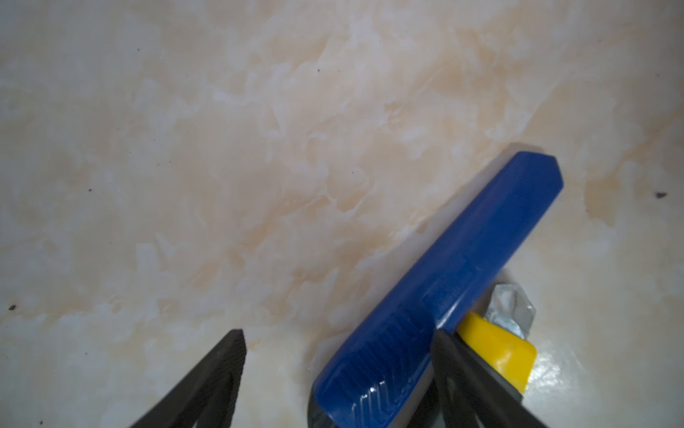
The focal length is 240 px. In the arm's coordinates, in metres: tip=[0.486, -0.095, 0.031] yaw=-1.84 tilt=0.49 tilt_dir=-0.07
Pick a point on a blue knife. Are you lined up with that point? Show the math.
Blue knife: at (444, 266)
Going straight down, the gripper lands at: (343, 321)
Gap right in the image: about 0.043 m
Gap up in the image: about 0.027 m
Image right, in the arm's axes = (cos(yaw), sin(yaw)) = (cos(-1.84), sin(-1.84)) = (-0.266, -0.964)
Image up, in the arm's axes = (-sin(yaw), cos(yaw)) = (0.964, -0.266)
Move = gap right * image right + gap up * image up = 0.043 * (-0.266, -0.964) + 0.027 * (0.964, -0.266) = (0.015, -0.049) m
New position = tip + move = (0.486, -0.095) + (0.015, -0.049) = (0.501, -0.144) m
Length of the move = sqrt(0.015^2 + (-0.049)^2) = 0.051 m
Lined up (within 0.02 m)? 0.051 >= 0.02, so no
